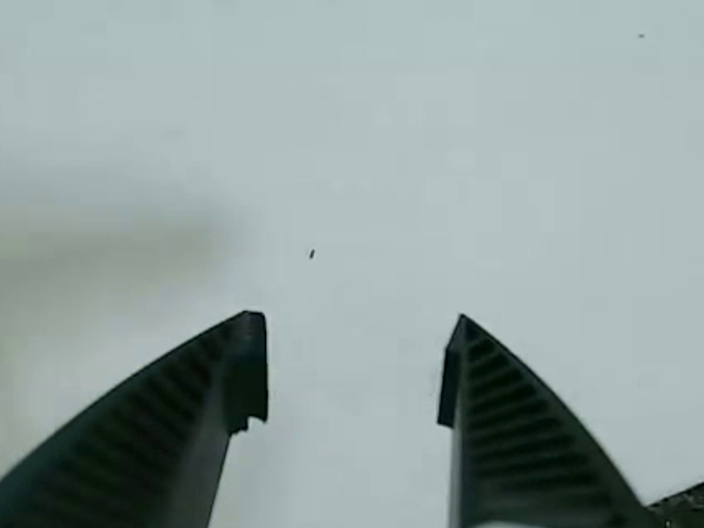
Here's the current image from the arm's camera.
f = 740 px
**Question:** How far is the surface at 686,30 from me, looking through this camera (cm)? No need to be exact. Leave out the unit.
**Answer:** 17

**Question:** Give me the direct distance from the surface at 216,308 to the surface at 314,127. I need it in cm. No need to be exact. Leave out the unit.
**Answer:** 4

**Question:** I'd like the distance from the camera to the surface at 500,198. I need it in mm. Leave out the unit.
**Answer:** 169

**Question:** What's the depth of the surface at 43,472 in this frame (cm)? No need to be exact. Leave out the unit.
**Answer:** 9

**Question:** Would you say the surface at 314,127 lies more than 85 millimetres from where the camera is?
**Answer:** Yes.

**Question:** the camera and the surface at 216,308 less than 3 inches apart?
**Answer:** No.

